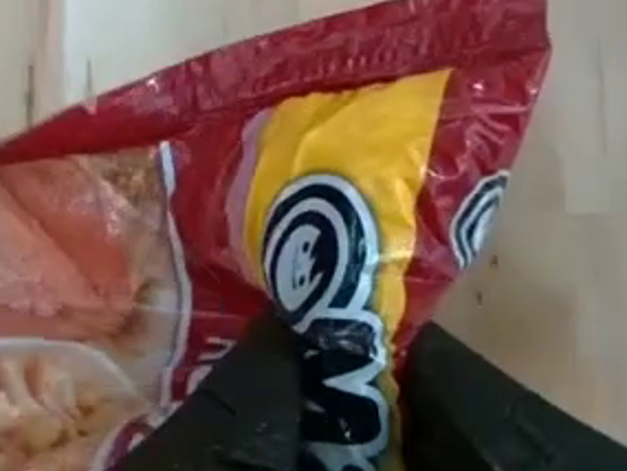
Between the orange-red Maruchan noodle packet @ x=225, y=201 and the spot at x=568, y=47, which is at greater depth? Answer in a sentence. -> Depth comparison of the orange-red Maruchan noodle packet @ x=225, y=201 and the spot at x=568, y=47: the farther is the spot at x=568, y=47.
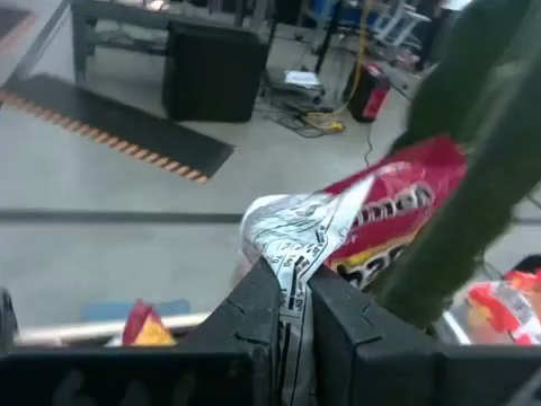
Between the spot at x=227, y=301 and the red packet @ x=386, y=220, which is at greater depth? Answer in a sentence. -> Depth comparison of the spot at x=227, y=301 and the red packet @ x=386, y=220: the farther is the red packet @ x=386, y=220.
